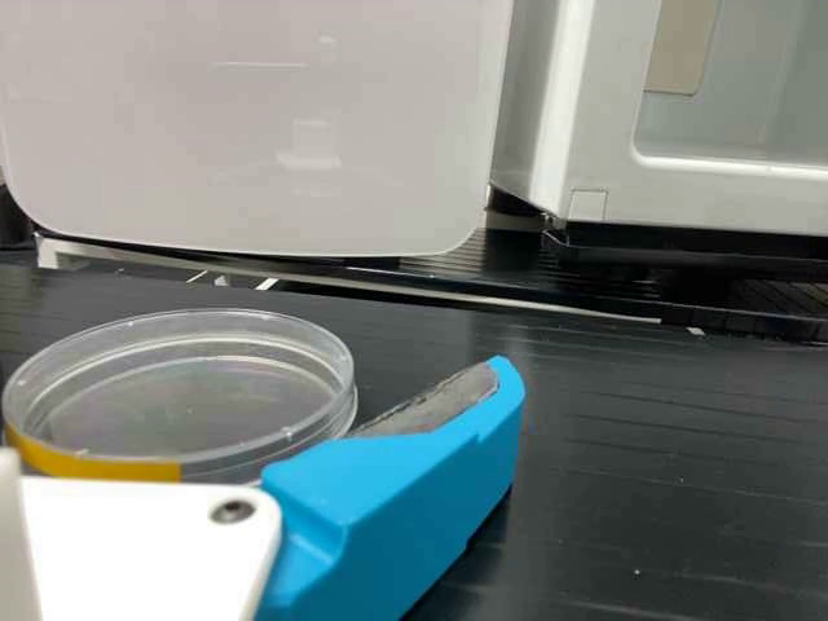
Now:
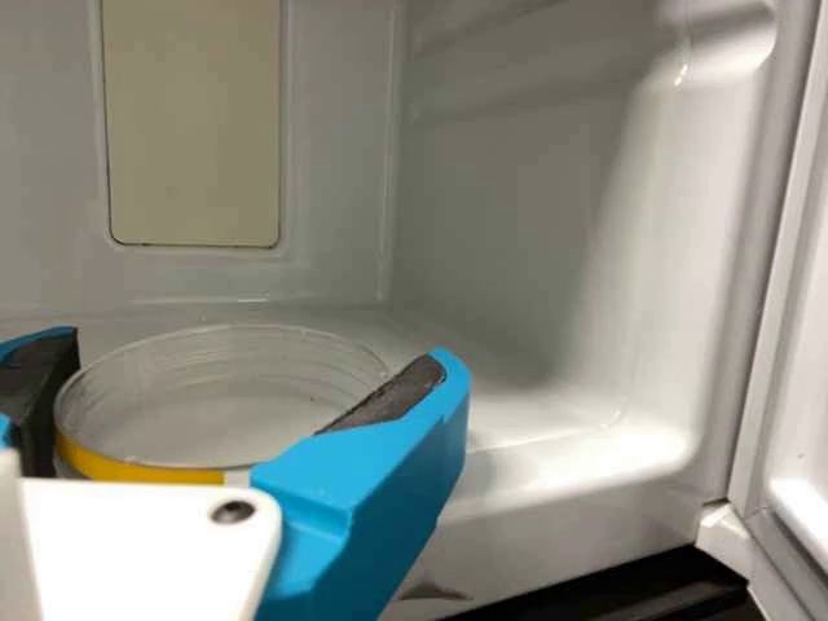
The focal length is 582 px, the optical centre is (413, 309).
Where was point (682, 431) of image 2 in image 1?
out of view
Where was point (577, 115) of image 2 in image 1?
out of view
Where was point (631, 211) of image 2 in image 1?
out of view
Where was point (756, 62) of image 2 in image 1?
out of view
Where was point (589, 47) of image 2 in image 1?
out of view
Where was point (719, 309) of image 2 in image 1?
out of view
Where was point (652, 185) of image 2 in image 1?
out of view
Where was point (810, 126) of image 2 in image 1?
out of view
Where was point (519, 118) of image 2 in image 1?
out of view
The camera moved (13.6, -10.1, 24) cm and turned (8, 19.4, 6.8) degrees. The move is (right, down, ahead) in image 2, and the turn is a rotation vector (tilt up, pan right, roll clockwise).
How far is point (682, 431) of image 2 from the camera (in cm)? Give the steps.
Match in image 1: out of view, so can't triangulate
Depth by eye ≈ 20.1 cm
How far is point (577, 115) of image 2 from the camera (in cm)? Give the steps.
Match in image 1: out of view, so can't triangulate
Depth by eye ≈ 24.8 cm
